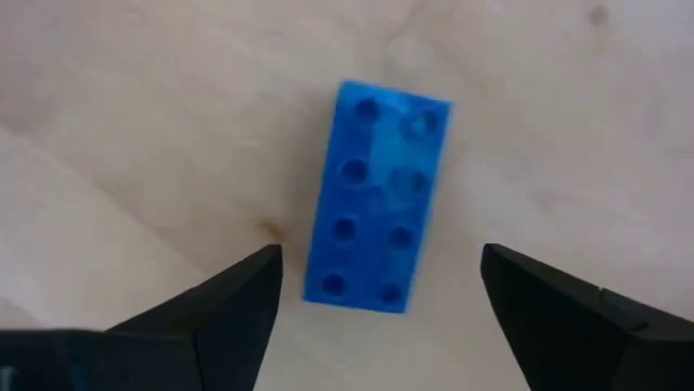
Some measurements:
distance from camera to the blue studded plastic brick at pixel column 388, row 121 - 10cm
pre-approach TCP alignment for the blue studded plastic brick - right: 0cm, then up: 4cm
